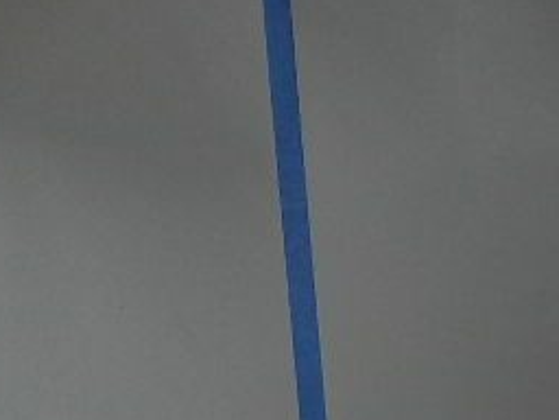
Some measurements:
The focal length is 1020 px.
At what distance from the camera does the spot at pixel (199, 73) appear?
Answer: 36.4 cm
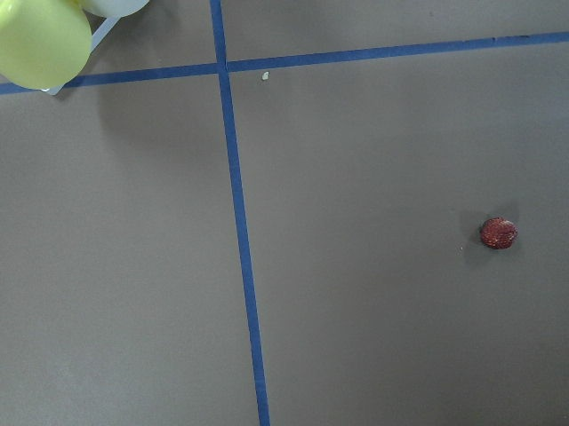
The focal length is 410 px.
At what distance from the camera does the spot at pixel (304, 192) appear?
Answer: 39.6 cm
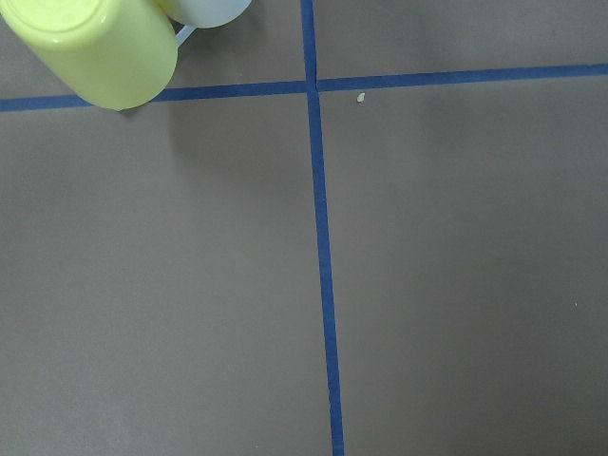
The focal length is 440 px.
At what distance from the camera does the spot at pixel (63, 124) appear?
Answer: 35.4 cm
